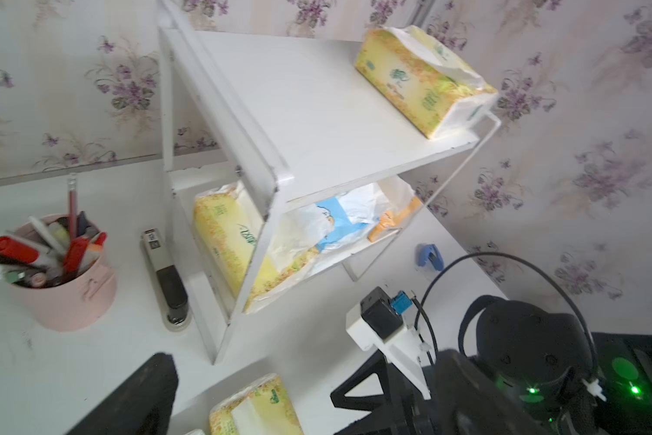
Lateral shift needed to align the end effector with the pink pen cup? Answer in cm. Round it. Use signs: + is right. -> -28
How much reach is still needed along the approach axis to get level with the pink pen cup? Answer in cm. Round it. -> 19
